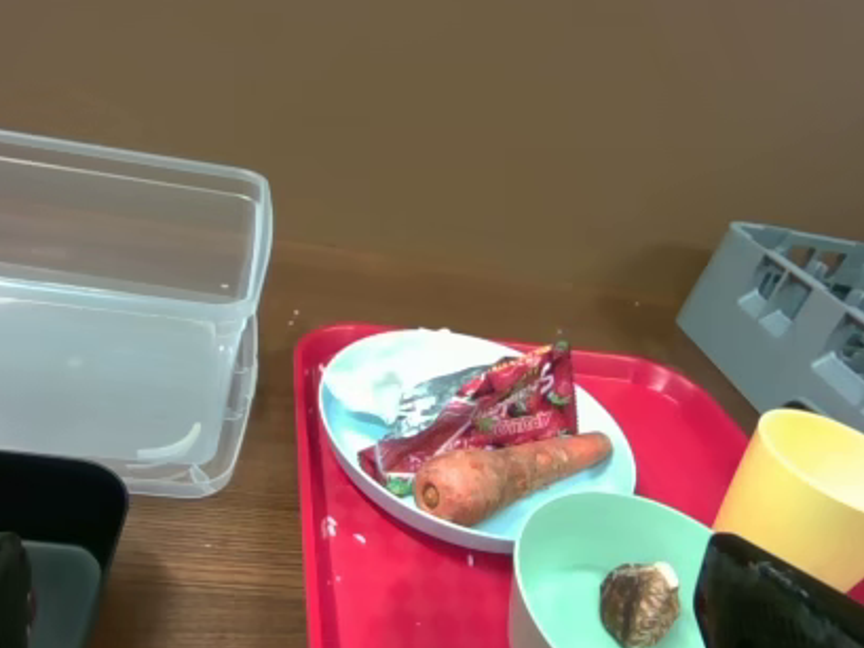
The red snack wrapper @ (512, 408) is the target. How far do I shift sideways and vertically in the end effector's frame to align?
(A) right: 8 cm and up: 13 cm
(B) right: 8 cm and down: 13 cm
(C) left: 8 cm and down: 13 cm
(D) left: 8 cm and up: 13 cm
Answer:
B
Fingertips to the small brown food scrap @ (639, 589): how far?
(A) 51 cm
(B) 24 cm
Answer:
B
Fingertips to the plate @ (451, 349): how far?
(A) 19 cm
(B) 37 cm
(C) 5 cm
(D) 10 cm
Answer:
B
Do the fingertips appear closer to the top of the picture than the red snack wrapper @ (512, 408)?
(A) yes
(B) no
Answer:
B
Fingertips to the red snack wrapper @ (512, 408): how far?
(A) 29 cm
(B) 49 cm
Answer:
A
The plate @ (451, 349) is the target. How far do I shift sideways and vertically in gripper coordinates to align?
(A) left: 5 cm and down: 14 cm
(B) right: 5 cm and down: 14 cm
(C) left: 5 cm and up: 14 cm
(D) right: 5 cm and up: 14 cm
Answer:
B
